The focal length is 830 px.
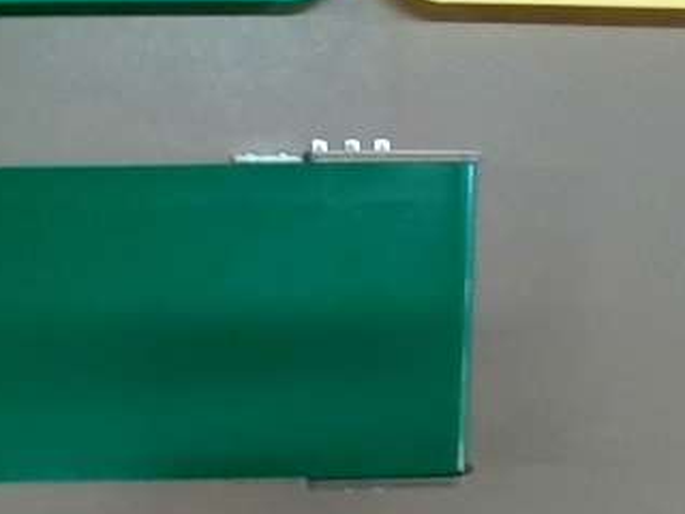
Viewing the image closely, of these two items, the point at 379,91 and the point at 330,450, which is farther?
the point at 379,91

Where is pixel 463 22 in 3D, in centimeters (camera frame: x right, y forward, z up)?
(6.2, 44.3, 12.1)

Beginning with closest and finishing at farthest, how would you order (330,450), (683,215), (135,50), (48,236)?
(48,236) < (330,450) < (135,50) < (683,215)

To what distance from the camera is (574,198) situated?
459 millimetres

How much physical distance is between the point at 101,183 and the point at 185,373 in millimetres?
95

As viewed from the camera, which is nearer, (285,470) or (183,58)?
(285,470)

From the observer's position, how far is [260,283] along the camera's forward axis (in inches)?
14.96

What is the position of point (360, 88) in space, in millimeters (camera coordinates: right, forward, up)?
(9, 442, 87)

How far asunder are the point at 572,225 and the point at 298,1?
0.618ft

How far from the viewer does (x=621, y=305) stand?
46.9 cm

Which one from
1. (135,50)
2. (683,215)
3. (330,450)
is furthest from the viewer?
(683,215)

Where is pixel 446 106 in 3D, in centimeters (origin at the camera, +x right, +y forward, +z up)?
(5.4, 44.7, 7.9)

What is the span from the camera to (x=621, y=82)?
45.4cm

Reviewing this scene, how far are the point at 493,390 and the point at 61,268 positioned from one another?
0.803ft

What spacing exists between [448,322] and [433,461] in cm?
6.9

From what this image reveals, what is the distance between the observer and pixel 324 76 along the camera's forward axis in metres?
0.440

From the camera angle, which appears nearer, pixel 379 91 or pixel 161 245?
pixel 161 245

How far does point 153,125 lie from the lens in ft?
1.427

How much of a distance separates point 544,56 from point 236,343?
22.2 cm

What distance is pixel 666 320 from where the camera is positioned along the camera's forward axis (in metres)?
0.473

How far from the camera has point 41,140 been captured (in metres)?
0.431

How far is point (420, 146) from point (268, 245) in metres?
0.116

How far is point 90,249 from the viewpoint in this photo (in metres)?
0.371
